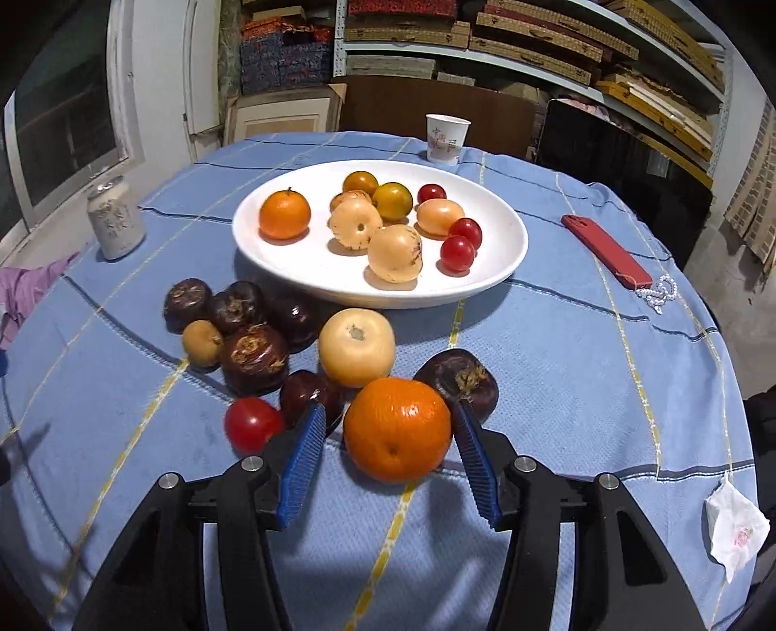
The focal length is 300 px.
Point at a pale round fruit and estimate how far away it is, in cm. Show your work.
Position in the image: (357, 342)
Edge pixels: (356, 308), (356, 387)
Apparent size = 387 - 308 = 79 px
True size ≈ 4.1 cm
Distance = focal length * true size / apparent size = 300 * 4.1 / 79 = 15.6 cm
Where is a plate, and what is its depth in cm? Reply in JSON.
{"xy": [314, 263], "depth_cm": 21.9}
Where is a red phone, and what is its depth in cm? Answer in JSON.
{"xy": [610, 253], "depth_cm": 29.2}
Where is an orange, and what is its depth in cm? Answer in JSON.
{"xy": [397, 425], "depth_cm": 10.8}
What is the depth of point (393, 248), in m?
0.185
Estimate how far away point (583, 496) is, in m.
0.062
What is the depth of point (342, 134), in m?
0.539
